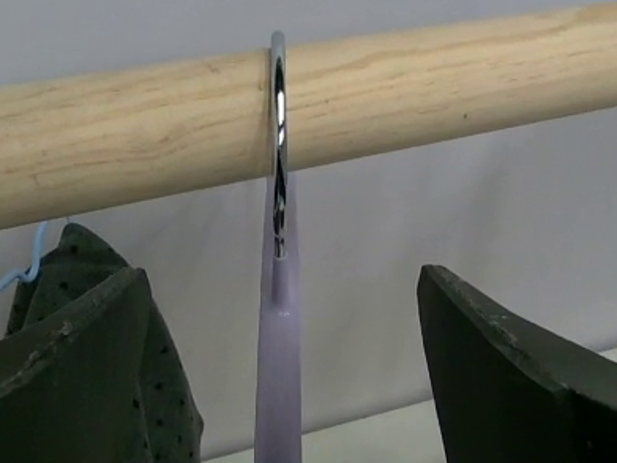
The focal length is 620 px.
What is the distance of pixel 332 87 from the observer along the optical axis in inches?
5.16

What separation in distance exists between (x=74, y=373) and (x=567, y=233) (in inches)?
23.47

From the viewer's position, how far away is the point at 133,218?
430 millimetres

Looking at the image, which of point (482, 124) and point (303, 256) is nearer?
point (482, 124)

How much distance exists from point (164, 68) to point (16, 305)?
0.907 feet

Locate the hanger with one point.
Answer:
(278,441)

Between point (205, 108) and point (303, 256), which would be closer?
point (205, 108)

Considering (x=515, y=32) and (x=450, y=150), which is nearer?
(x=515, y=32)

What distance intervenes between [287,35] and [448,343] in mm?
310

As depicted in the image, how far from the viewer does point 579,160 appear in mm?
552

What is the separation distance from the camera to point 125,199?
0.418 ft

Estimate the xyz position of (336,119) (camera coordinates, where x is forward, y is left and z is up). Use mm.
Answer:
(133, -6, 24)

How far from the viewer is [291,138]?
5.17 inches

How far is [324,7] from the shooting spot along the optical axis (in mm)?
390

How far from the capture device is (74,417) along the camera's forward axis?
0.099 meters

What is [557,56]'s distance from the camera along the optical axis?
5.80 inches

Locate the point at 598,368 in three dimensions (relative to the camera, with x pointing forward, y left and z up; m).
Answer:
(0.088, -0.041, -0.019)

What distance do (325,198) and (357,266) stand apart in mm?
91
